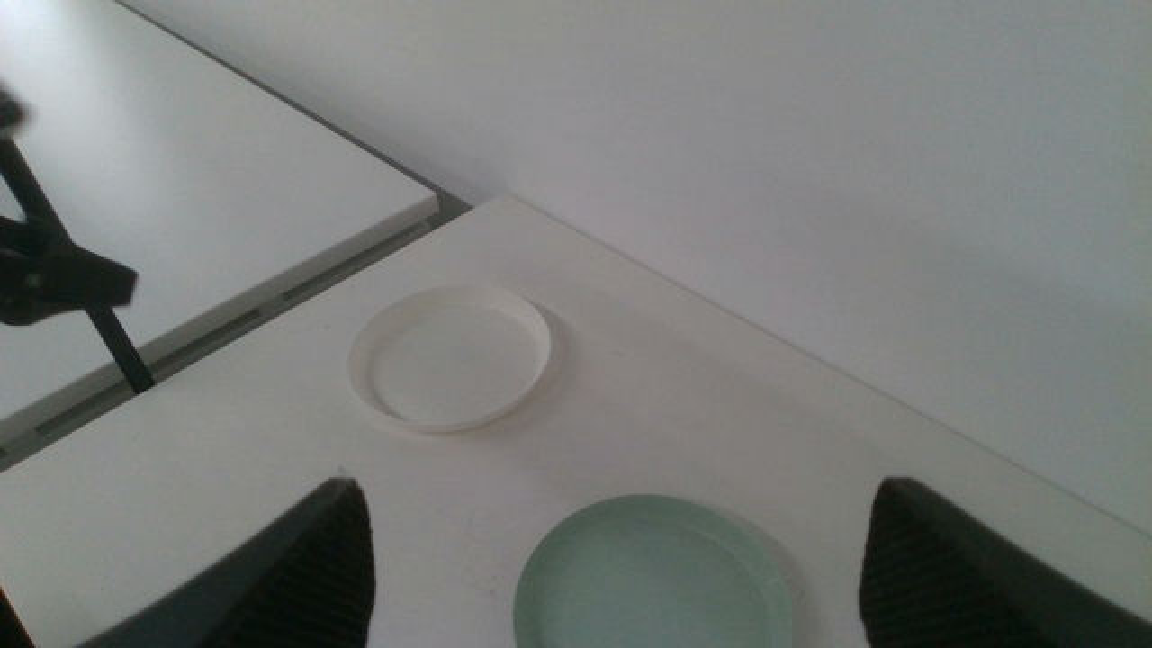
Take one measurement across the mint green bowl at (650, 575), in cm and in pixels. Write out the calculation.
Actual size ~ 17.6 cm
Edges: (524, 571), (778, 571)
Apparent size = 778 - 524 = 254 px
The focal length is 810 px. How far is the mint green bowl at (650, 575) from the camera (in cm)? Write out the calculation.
Distance = focal length * actual size / apparent size = 810 * 17.6 / 254 = 56.1 cm
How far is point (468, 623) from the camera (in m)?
0.55
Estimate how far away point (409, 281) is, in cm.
83.1
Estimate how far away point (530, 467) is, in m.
0.65
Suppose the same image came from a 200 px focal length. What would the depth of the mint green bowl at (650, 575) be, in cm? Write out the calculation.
Distance = focal length * actual size / apparent size = 200 * 17.6 / 254 = 13.9 cm
